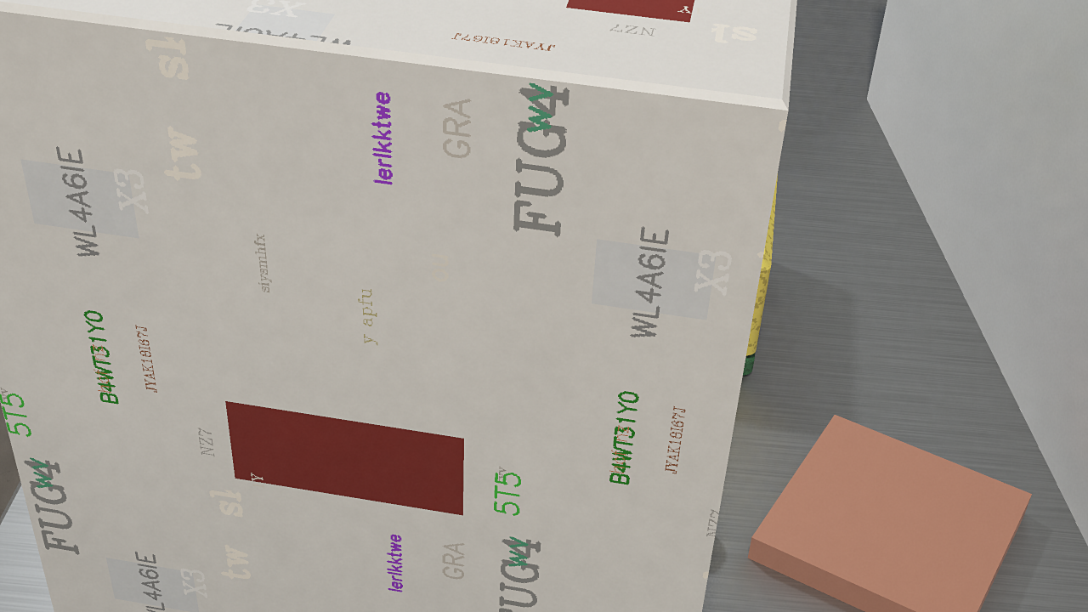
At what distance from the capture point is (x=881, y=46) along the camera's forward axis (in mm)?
491

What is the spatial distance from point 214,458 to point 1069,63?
0.802ft

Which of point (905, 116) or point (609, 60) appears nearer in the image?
point (609, 60)

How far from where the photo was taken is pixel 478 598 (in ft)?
0.664

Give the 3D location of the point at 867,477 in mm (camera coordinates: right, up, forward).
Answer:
(79, -42, 340)

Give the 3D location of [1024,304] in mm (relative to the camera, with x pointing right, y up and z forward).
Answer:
(128, 0, 371)

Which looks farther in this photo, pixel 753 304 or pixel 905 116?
pixel 905 116

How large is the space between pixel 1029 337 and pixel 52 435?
261 mm

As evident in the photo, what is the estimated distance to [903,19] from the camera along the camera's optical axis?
467 millimetres

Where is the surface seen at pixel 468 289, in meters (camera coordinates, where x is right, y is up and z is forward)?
(-0.009, 0.002, 0.169)

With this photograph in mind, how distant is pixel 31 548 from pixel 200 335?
16.5 cm

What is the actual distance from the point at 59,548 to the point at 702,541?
99 mm

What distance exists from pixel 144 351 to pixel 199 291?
14 mm

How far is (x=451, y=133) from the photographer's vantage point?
0.512 feet

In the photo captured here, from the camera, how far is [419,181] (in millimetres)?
161

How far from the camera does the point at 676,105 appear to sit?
0.149 meters

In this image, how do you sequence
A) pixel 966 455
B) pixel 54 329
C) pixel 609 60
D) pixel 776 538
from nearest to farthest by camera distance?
pixel 609 60, pixel 54 329, pixel 776 538, pixel 966 455

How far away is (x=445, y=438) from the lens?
18.4 centimetres

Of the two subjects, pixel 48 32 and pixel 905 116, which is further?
pixel 905 116

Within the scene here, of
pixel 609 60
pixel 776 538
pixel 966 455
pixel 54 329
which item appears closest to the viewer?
pixel 609 60

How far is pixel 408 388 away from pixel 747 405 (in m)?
0.203

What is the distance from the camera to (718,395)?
0.172 m

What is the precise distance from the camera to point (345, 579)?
0.205 m
